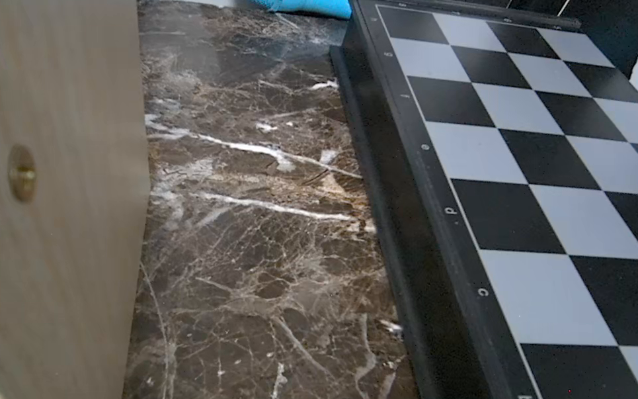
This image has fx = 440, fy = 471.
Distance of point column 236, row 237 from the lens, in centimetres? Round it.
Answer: About 21cm
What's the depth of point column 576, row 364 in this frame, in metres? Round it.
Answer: About 0.16m
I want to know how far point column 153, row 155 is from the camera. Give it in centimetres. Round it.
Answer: About 24cm
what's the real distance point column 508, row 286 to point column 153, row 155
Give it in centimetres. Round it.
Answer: About 18cm
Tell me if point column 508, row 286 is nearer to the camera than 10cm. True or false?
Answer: False
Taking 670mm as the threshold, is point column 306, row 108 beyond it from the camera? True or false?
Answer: False
